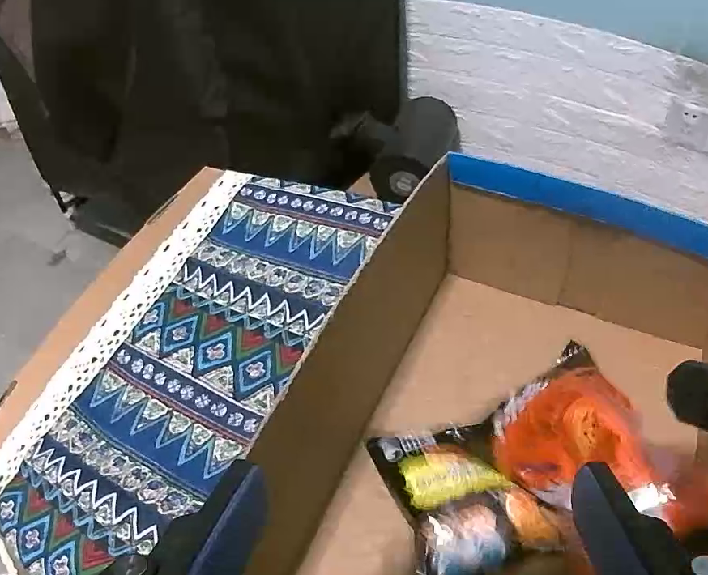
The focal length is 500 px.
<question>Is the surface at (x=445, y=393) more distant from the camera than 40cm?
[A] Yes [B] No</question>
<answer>B</answer>
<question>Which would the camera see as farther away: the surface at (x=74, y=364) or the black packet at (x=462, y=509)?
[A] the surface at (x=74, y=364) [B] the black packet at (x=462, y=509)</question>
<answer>A</answer>
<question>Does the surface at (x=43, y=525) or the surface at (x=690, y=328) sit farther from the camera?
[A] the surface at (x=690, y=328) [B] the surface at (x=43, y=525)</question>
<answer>A</answer>
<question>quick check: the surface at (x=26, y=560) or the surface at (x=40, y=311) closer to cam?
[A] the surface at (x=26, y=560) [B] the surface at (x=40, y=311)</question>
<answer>A</answer>
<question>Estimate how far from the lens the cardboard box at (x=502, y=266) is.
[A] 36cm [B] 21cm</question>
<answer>A</answer>
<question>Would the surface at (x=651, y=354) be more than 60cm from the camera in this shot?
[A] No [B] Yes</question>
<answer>A</answer>
